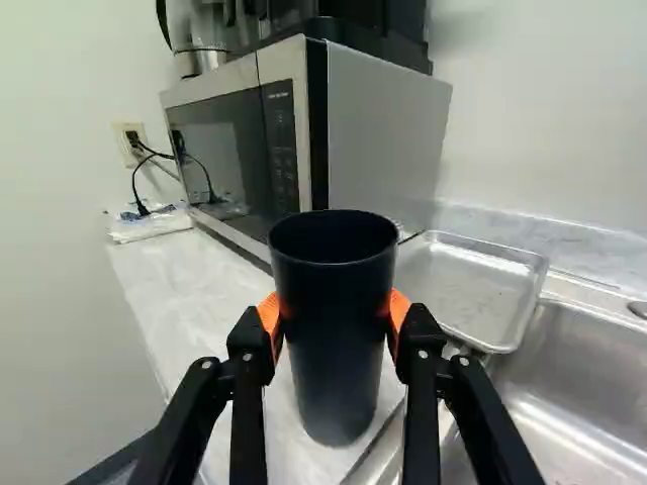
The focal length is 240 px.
Input: Let me know whether the black cup at pixel [338, 344] is farther from the camera than 6 centimeters. Yes or no?
Output: yes
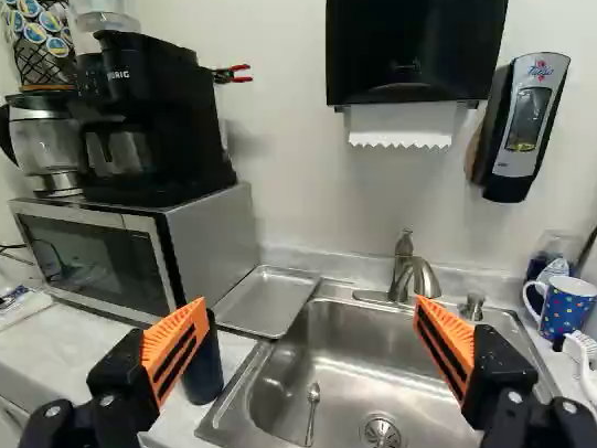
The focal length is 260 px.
Input: Let me know whether the counter at pixel [77, 348] is farther from the camera than 36 centimeters. Yes or no?
Output: yes
